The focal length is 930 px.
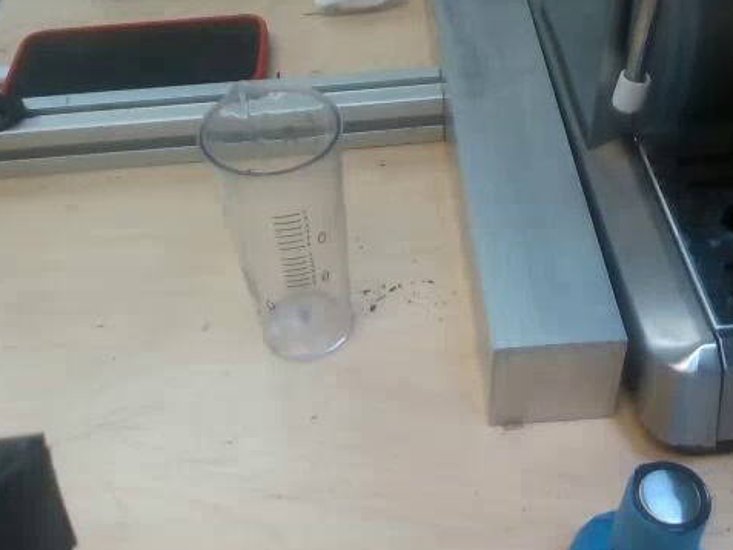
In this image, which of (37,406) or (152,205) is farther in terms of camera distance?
(152,205)

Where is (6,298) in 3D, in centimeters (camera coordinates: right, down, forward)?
(-16.9, 1.1, 44.7)

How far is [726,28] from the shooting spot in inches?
14.89

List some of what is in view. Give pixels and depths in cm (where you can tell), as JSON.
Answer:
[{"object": "clear measuring glass", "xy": [281, 223]}, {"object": "red-edged black tablet", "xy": [132, 54], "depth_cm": 55.8}, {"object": "crossing rail", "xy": [125, 123], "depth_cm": 49.1}, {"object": "long aluminium bar", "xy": [509, 146], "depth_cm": 42.1}]

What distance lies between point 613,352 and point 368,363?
110 mm

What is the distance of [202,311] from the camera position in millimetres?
434

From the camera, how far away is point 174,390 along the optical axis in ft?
1.326

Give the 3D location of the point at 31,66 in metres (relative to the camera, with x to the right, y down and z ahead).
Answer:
(-0.195, -0.121, 0.555)

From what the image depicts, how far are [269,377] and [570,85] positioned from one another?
199mm

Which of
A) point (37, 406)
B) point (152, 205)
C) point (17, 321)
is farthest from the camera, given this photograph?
point (152, 205)

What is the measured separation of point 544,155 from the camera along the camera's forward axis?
1.361 feet

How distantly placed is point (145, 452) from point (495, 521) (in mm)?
144

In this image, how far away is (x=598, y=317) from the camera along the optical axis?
350mm

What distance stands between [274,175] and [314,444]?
0.119 metres

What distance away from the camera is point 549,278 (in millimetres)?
365

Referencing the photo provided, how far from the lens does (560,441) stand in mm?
374

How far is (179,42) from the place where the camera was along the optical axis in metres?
0.564

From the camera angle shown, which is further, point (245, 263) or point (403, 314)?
point (403, 314)
